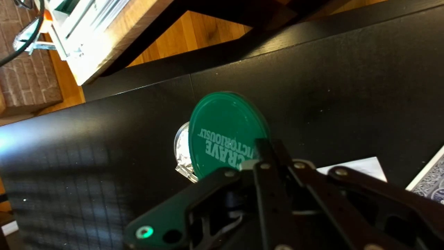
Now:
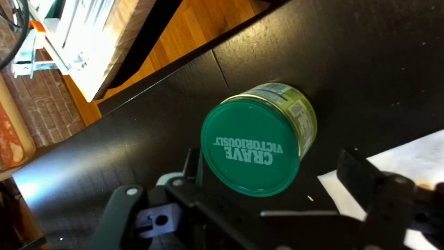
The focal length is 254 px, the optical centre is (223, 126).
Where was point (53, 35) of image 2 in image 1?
[59, 26]
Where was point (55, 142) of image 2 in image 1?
[26, 104]
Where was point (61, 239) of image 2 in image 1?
[24, 199]
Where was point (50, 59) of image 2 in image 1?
[51, 41]
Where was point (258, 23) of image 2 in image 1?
[227, 64]
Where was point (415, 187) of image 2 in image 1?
on the gripper
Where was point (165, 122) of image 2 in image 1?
[143, 118]
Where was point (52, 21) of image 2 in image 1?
[61, 15]
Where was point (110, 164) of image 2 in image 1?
[88, 142]
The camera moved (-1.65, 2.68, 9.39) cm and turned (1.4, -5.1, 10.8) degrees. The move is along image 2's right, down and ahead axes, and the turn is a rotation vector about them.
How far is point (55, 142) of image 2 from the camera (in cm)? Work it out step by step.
In image 1: (26, 104)
Lens distortion: small
Corrected for the turn = (26, 104) rotated by (-1.4, 5.1, -10.8) degrees = (60, 144)
Parallax in x = 60 - 55 = 5 px, too small to triangulate
Depth ≈ 199.8 cm
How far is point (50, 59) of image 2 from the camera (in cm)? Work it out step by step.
In image 1: (51, 41)
Lens distortion: small
Corrected for the turn = (51, 41) rotated by (-1.4, 5.1, -10.8) degrees = (72, 82)
Parallax in y = 82 - 59 = 23 px
Pixels from centre = 82 - 126 = -44 px
Depth = (focal length * move down - pixels from centre * move ahead) / parallax = (254 * 2.68 - (-44) * 9.39) / 23 = (680.72 - (-413.16)) / 23 = 1093.88 / 23 = 47.6 cm
